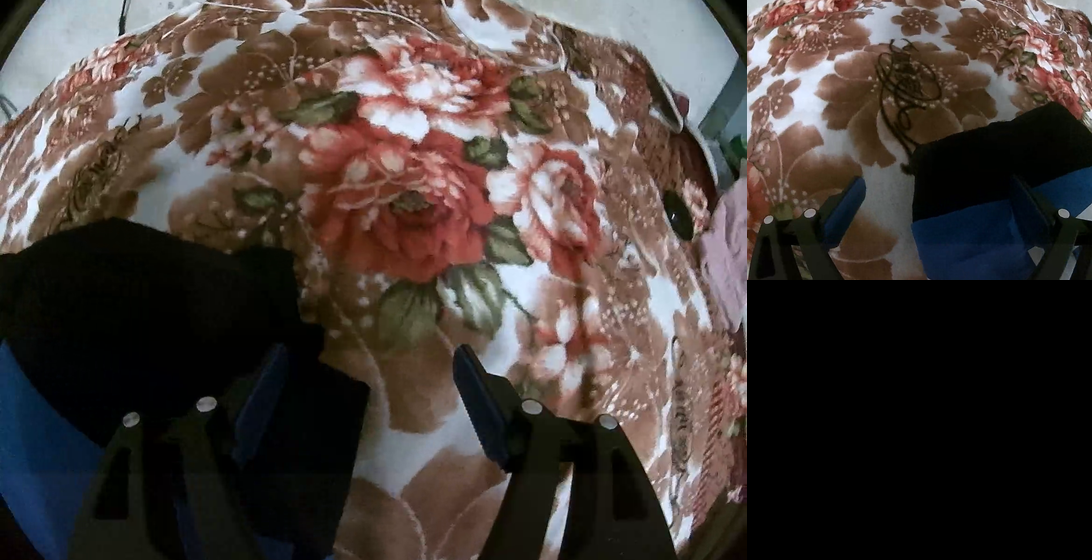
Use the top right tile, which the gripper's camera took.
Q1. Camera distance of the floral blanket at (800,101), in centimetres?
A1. 16.5 cm

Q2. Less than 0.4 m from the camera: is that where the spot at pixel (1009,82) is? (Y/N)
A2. Y

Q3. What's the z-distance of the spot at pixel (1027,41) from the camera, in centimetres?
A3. 27.0 cm

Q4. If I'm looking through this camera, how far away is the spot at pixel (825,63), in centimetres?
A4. 19.8 cm

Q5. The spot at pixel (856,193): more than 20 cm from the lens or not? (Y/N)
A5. N

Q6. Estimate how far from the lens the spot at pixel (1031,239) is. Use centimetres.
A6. 6.7 cm

